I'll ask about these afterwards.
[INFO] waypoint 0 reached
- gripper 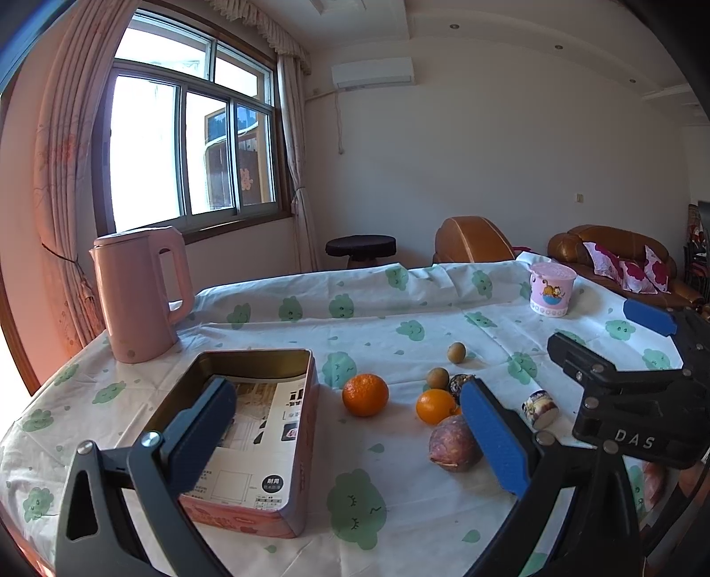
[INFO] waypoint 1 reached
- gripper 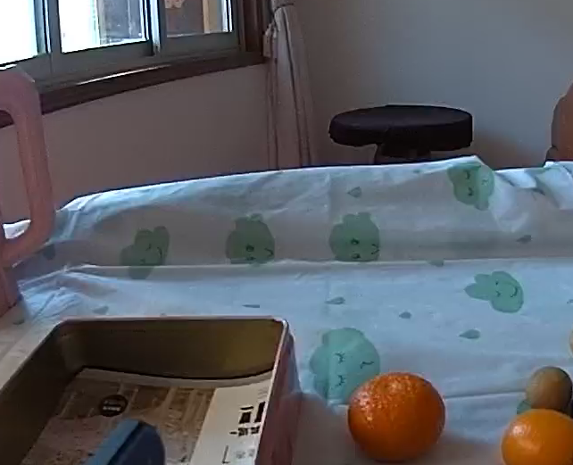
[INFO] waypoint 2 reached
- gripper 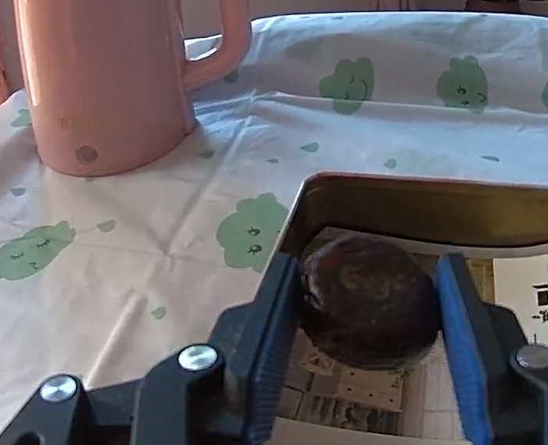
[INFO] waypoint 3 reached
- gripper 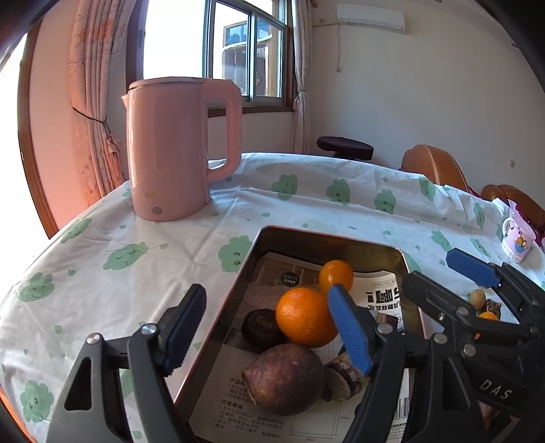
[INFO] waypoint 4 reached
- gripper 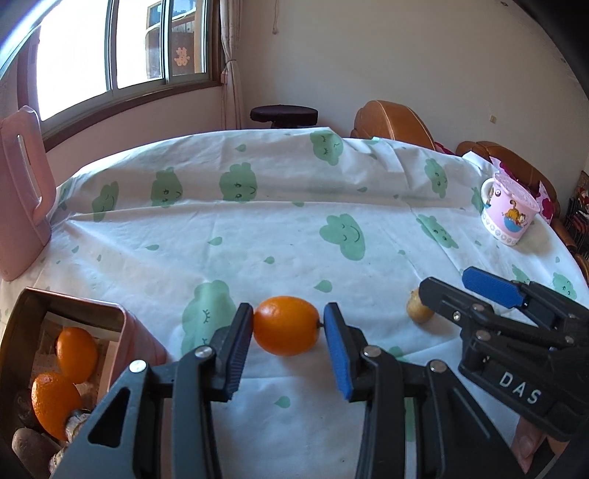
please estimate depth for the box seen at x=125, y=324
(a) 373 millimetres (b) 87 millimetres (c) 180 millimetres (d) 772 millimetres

(b)

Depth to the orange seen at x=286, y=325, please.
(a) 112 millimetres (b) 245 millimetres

(a)

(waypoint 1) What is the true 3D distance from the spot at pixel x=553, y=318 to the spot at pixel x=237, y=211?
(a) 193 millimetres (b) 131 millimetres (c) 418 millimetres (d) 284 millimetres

(d)

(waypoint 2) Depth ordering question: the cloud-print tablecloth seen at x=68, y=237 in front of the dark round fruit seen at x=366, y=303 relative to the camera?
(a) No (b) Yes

(a)

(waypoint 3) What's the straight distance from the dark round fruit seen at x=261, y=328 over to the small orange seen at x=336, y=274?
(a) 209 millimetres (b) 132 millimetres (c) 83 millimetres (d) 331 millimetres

(c)

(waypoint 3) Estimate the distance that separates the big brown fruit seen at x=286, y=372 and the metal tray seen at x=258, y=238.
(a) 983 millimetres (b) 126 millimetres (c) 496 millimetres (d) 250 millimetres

(b)

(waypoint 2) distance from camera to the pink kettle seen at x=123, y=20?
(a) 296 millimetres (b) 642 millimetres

(a)

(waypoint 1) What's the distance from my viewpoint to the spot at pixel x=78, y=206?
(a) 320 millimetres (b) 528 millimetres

(b)

